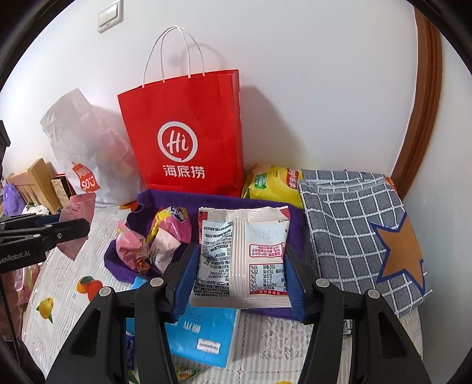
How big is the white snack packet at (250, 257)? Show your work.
Physical span ≈ 5.1 cm
Opposite edges: (199, 258), (283, 257)
Span in pixels = sqrt((283 - 199)^2 + (258 - 257)^2) = 84 px
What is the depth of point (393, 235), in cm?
27.3
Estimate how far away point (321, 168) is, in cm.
43.8
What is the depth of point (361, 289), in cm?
21.6
